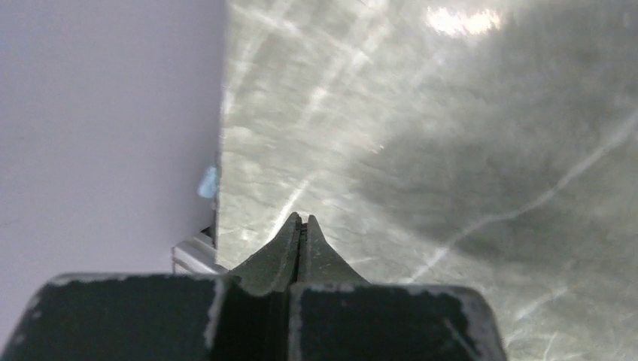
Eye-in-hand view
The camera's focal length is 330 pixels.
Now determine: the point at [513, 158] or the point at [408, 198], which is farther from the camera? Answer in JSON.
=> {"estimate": "point at [408, 198]"}
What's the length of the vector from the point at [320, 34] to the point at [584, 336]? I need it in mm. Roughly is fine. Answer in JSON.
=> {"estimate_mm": 181}
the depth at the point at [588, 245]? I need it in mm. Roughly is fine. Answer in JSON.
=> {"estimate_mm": 129}
